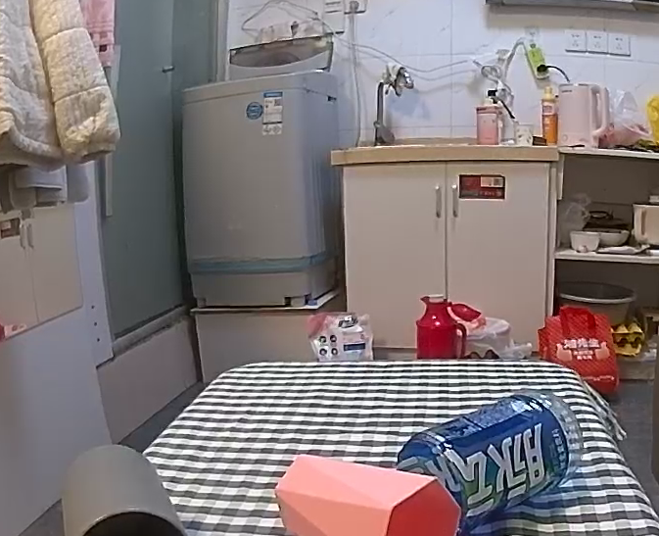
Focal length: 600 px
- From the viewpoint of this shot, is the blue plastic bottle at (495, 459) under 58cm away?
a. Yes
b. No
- a.
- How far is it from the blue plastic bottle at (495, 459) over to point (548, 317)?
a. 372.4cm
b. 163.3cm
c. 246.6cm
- b.
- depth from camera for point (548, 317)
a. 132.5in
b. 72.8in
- b.
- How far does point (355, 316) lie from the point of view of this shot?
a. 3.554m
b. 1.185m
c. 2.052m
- c.
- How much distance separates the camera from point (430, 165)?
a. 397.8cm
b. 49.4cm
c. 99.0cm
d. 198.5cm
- d.
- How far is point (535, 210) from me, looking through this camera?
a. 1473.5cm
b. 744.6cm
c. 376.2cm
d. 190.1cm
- d.
